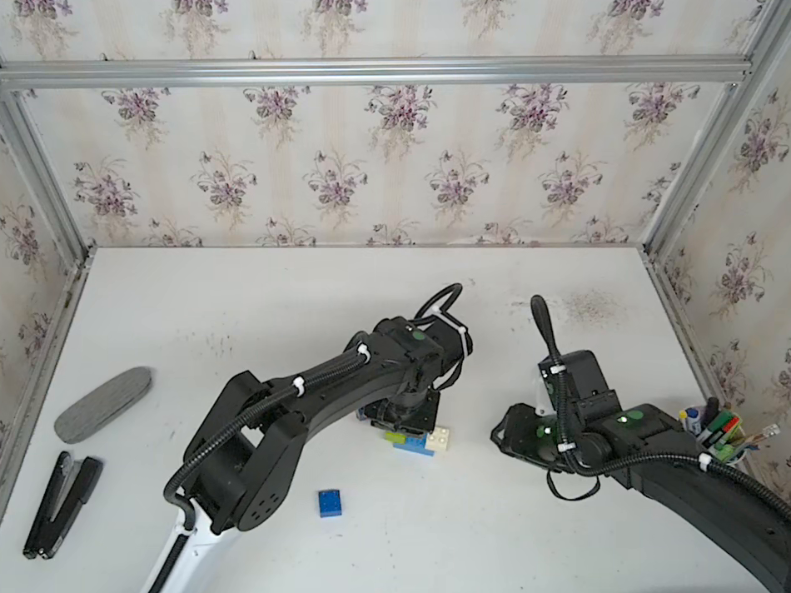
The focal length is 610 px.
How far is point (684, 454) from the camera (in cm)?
56.3
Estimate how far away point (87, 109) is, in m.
1.026
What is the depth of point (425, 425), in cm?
84.0
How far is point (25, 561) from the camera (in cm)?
82.4
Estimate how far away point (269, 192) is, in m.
1.162
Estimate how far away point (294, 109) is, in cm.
104.6
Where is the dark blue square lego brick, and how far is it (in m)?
(330, 499), 0.878 m
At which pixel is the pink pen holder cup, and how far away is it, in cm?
(723, 436), 84.8 cm
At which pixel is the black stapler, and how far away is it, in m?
(74, 482), 0.881 m
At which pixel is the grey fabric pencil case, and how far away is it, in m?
(94, 409), 0.946 m
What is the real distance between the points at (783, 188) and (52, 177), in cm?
121.9
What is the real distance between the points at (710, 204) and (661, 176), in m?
0.100
